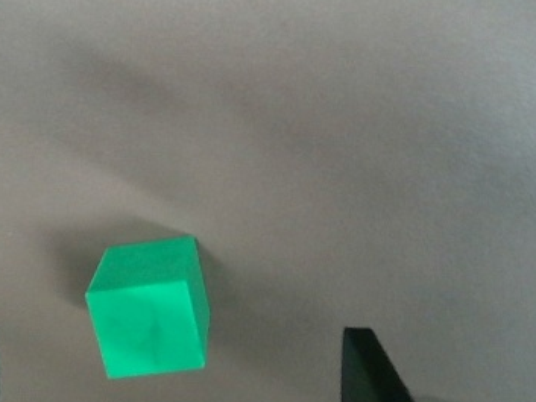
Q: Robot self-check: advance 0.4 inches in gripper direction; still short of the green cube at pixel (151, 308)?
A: yep
